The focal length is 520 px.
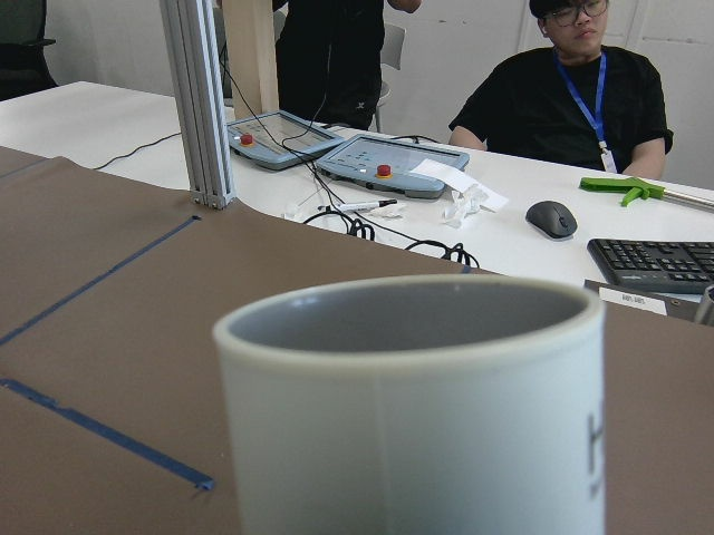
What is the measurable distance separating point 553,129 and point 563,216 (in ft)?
1.907

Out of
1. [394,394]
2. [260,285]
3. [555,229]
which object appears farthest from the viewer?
[555,229]

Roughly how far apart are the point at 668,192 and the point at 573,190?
7.33 inches

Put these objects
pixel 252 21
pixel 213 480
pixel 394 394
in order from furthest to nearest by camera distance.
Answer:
pixel 252 21 > pixel 213 480 > pixel 394 394

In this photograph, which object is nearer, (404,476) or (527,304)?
(404,476)

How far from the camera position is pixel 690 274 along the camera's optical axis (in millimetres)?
806

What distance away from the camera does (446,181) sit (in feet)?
3.506

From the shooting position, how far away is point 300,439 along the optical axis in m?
0.109

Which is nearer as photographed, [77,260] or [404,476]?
[404,476]

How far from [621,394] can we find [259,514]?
0.473 m

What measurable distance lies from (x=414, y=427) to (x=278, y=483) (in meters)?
0.033

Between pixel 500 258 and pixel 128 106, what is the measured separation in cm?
127.2

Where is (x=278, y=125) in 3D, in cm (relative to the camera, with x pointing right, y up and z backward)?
(-20.9, 36.7, -134.6)

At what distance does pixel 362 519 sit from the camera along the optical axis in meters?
0.108

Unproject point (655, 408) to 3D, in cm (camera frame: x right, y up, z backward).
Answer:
(27.7, -13.4, -48.1)

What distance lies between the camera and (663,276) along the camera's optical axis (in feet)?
2.619

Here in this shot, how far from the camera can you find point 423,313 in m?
0.170

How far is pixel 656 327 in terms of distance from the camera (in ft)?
1.901

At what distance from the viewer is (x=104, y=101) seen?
1.622m

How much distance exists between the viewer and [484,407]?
0.342 feet

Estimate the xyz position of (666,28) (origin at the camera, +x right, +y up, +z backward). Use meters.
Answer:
(1.229, 0.949, -2.048)

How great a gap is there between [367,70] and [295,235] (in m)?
1.122
